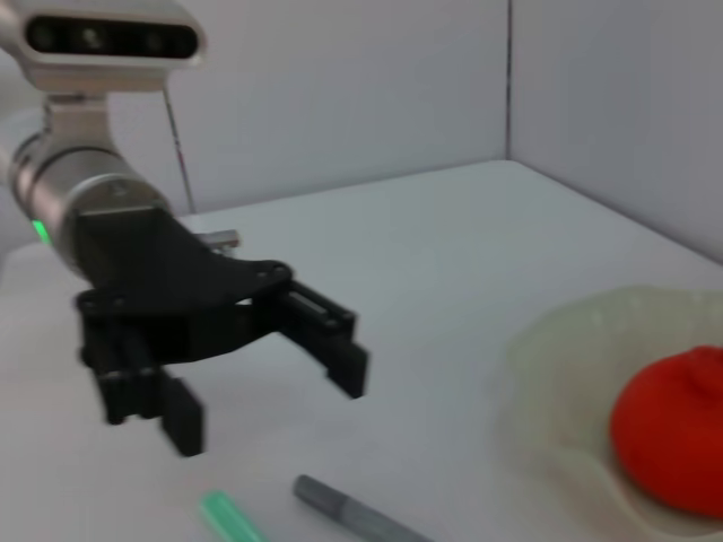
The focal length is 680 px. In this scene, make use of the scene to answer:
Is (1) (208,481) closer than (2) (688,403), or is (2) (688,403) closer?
(2) (688,403)

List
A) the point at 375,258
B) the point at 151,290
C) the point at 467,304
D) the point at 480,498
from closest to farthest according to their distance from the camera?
the point at 151,290 → the point at 480,498 → the point at 467,304 → the point at 375,258

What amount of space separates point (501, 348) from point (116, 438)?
26.8cm

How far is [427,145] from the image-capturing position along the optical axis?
0.854 meters

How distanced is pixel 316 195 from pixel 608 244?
13.23 inches

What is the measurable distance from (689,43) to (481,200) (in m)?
0.259

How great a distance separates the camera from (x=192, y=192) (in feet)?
2.567

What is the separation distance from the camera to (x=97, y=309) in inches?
9.89

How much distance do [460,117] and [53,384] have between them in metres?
0.563

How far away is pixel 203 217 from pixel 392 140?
24.5cm

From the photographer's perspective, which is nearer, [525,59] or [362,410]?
[362,410]

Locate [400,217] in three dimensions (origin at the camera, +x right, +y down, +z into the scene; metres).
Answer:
(0.034, -0.059, 0.735)

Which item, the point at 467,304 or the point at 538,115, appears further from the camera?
the point at 538,115

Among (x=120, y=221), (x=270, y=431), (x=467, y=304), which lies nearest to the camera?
(x=120, y=221)

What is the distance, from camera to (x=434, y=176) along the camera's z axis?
84.3cm

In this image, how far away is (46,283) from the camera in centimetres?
64.4

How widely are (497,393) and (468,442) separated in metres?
0.052

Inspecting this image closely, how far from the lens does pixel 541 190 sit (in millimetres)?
777

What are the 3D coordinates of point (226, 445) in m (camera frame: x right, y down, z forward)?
(-0.088, 0.107, 0.424)

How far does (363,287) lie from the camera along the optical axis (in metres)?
0.598

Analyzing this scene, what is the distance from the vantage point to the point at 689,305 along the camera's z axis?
439 mm

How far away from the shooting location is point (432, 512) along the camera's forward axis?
365mm

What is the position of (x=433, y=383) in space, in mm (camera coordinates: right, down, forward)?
(44, 76, 466)
